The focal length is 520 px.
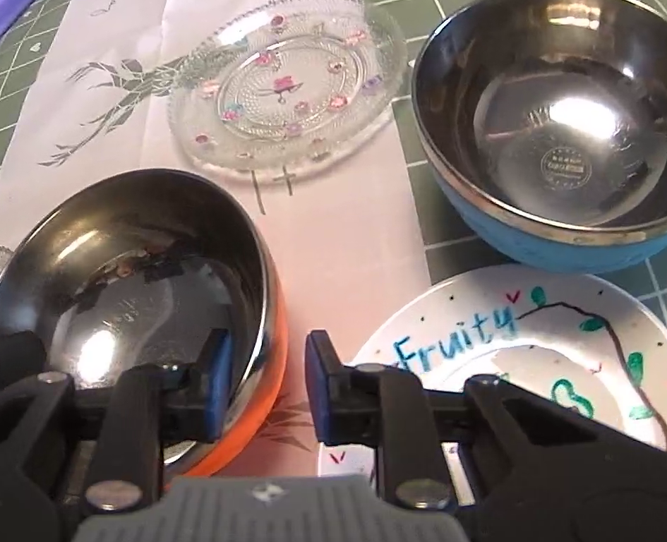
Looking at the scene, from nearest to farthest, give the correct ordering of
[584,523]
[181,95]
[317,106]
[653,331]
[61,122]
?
[584,523], [653,331], [317,106], [181,95], [61,122]

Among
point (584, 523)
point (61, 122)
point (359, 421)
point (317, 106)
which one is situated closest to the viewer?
point (584, 523)

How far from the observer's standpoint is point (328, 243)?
9.93 inches

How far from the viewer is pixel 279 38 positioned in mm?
335

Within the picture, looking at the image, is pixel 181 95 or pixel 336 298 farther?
pixel 181 95

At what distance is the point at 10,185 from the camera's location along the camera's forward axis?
0.34 metres

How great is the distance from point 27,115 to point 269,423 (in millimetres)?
344

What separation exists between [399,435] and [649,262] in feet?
0.62

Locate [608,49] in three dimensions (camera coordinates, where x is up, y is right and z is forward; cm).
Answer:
(9.1, 12.2, 19.2)

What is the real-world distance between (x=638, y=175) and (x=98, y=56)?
0.41 metres

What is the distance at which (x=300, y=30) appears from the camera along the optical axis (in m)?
0.33

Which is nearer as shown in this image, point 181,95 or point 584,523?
point 584,523

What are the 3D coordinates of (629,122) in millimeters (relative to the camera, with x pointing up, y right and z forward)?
(58, 127, 192)

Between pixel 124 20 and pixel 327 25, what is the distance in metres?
0.21

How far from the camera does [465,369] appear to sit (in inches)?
8.01

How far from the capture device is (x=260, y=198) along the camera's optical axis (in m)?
0.27

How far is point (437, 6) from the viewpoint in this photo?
1.035 ft

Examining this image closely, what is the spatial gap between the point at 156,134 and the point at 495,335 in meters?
0.24

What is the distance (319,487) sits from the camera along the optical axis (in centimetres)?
6.1

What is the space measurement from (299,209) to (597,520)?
22.6cm

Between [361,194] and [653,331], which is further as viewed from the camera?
[361,194]

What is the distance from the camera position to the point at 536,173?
0.668 feet

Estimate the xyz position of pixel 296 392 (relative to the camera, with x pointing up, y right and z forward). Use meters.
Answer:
(-0.051, -0.015, 0.221)
